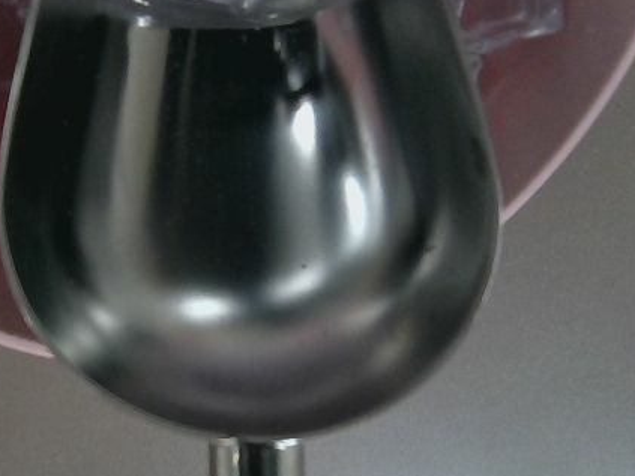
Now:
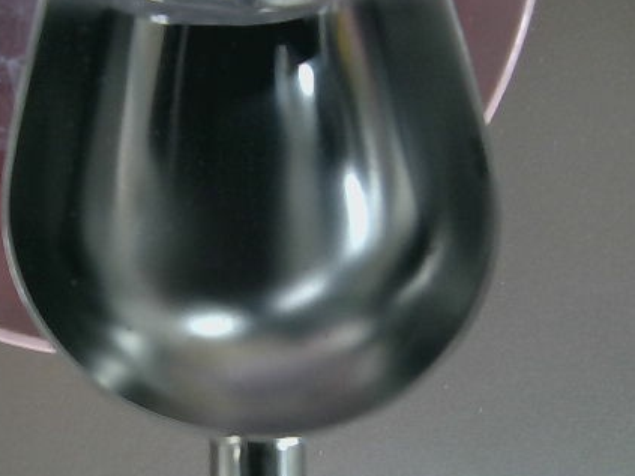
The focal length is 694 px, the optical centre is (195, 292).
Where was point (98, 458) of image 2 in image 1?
[108, 411]
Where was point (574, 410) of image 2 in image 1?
[591, 396]
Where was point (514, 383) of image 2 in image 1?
[537, 367]
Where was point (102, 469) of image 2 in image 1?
[112, 420]
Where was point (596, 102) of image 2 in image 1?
out of view
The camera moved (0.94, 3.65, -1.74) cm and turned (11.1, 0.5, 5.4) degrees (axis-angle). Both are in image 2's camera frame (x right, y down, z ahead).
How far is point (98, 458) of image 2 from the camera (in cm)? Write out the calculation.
Match in image 1: (108, 411)
Lens distortion: small
With the camera's turn undone = (108, 411) rotated by (-11.1, -0.5, -5.4) degrees = (116, 565)
Shift in y = 565 - 458 = 107 px
Pixels from centre = 565 - 292 = 273 px
Depth = (focal length · move down - pixels from centre · move ahead) / shift = (694 · 3.65 - 273 · (-1.74)) / 107 = (2533.1 - (-475.02)) / 107 = 3008.12 / 107 = 28.1 cm
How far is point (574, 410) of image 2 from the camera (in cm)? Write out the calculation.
Match in image 1: (591, 396)
Lens distortion: small
With the camera's turn undone = (591, 396) rotated by (-11.1, -0.5, -5.4) degrees = (615, 498)
Shift in y = 498 - 410 = 88 px
Pixels from centre = 498 - 292 = 206 px
Depth = (focal length · move down - pixels from centre · move ahead) / shift = (694 · 3.65 - 206 · (-1.74)) / 88 = (2533.1 - (-358.44)) / 88 = 2891.54 / 88 = 32.9 cm
